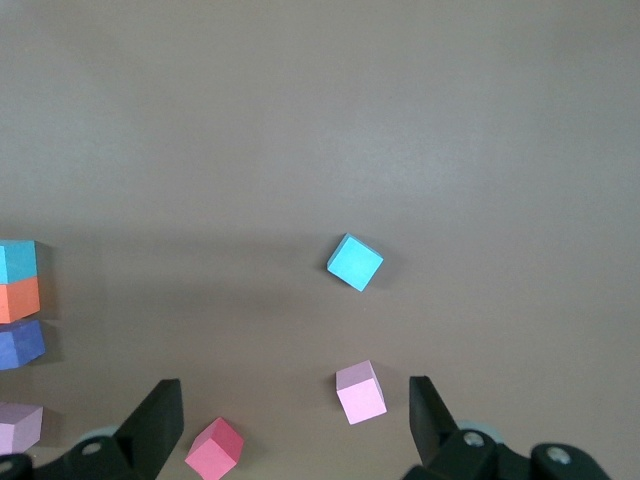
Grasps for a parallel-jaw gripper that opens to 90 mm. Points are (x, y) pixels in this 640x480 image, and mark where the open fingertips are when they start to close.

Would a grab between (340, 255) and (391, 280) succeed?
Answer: No

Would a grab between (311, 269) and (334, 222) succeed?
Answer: No

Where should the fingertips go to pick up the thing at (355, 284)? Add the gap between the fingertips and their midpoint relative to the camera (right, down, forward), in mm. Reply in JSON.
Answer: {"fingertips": [[331, 245], [376, 275]], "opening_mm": 82, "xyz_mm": [48, 29, 592]}

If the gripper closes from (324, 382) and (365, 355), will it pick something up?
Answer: No

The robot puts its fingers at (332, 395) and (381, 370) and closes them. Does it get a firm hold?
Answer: Yes

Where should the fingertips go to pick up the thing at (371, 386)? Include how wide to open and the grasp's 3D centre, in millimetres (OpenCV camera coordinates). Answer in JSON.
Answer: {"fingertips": [[336, 399], [383, 382]], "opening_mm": 80, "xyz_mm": [60, 237, 613]}

